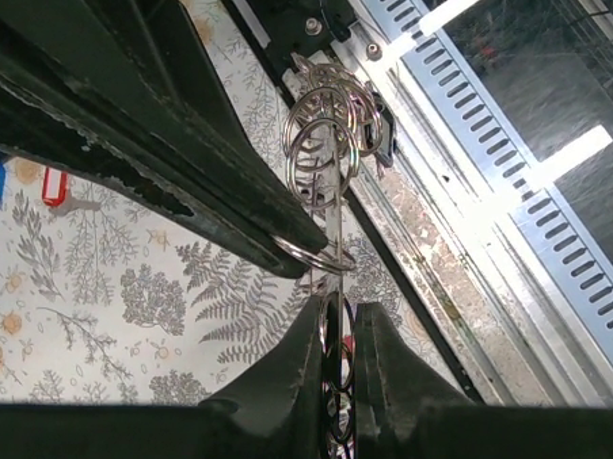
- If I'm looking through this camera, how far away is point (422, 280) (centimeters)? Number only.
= 39.3
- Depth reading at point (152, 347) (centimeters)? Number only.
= 45.2
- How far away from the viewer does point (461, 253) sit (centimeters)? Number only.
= 38.8
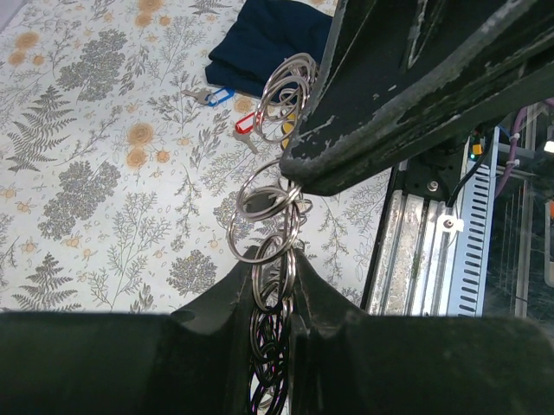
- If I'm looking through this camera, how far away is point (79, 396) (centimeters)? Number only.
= 2.9
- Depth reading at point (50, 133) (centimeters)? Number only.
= 50.5
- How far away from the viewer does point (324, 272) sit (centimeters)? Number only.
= 41.8
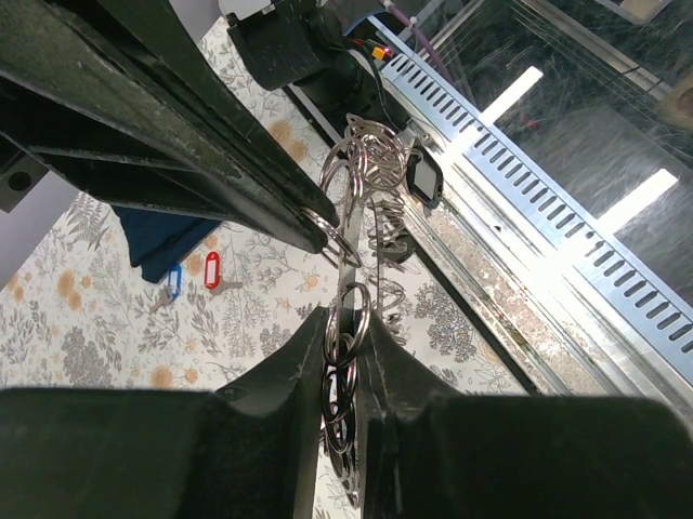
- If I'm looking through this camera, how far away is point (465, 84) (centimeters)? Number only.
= 42.4
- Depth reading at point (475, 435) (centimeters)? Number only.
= 3.1
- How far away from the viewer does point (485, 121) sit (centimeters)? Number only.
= 40.8
